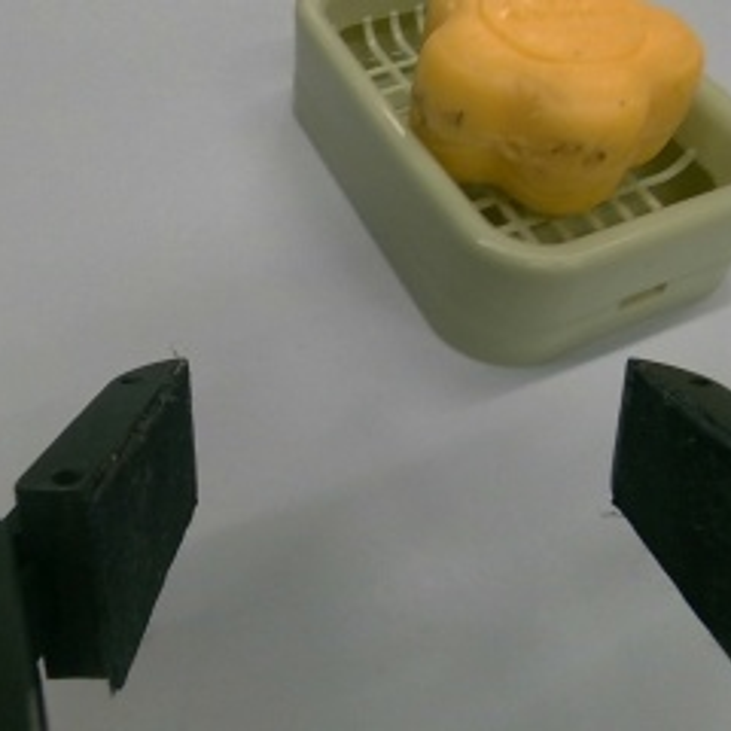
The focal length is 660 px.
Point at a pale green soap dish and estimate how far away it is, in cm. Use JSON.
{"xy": [525, 281], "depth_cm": 13.4}
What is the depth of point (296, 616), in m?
0.124
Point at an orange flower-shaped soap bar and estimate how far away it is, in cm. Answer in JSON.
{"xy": [555, 80], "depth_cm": 13.3}
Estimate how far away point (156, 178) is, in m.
0.187
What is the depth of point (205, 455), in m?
0.142
